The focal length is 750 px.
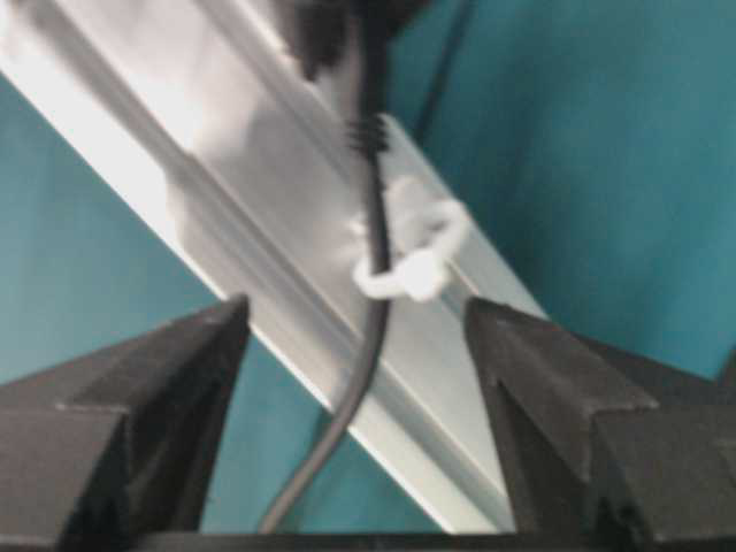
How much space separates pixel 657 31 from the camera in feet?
0.726

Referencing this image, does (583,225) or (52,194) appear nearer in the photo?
(52,194)

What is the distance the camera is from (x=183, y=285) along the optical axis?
0.689 ft

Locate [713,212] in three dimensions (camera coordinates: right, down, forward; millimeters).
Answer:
(112, -24, 239)

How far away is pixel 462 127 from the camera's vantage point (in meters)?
0.217

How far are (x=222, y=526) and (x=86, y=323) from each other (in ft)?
0.243

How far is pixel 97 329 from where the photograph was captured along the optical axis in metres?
0.208

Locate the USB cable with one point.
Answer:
(370, 312)

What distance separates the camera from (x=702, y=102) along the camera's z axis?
22.9 cm

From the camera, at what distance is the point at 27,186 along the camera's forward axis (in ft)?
0.647

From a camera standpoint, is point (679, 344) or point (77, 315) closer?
point (77, 315)

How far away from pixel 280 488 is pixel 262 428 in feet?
0.066

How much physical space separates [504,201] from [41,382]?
161mm

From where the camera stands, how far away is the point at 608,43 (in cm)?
21.9

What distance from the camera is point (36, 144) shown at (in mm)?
195

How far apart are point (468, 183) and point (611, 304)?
0.206ft

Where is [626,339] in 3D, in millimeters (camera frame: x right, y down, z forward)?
(85, 17, 242)

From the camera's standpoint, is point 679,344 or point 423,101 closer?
point 423,101
